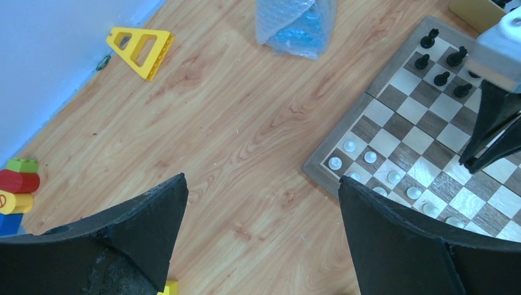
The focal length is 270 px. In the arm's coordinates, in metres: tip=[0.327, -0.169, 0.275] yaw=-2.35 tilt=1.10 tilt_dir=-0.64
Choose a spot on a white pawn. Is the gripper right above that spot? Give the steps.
White pawn: at (335, 162)
Spot straight below the gripper: (305, 194)
Offset right in the image: about 0.044 m
Offset up in the image: about 0.044 m
Image right, in the arm's axes = (cos(yaw), sin(yaw)) = (cos(-2.35), sin(-2.35)) = (-0.703, -0.711)
Image up, in the arm's axes = (-sin(yaw), cos(yaw)) = (0.711, -0.703)
Move = offset right * image right + offset up * image up = 0.044 * (-0.703, -0.711) + 0.044 * (0.711, -0.703) = (0.000, -0.062) m
Goal = tip + move = (0.327, -0.169) + (0.000, -0.062) = (0.327, -0.231) m
Length of the move = sqrt(0.000^2 + (-0.062)^2) = 0.062 m
Lined up (within 0.02 m)? 0.062 >= 0.02, so no
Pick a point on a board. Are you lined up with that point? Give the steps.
Board: at (407, 122)
Spot straight below the gripper: (305, 194)
Offset right in the image: about 0.141 m
Offset up in the image: about 0.097 m
Image right, in the arm's axes = (cos(yaw), sin(yaw)) = (cos(-2.35), sin(-2.35)) = (-0.703, -0.711)
Image up, in the arm's axes = (-sin(yaw), cos(yaw)) = (0.711, -0.703)
Move = offset right * image right + offset up * image up = 0.141 * (-0.703, -0.711) + 0.097 * (0.711, -0.703) = (-0.030, -0.168) m
Goal = tip + move = (0.327, -0.169) + (-0.030, -0.168) = (0.297, -0.337) m
Length of the move = sqrt((-0.030)^2 + (-0.168)^2) = 0.171 m
Lined up (within 0.02 m)? 0.171 >= 0.02, so no
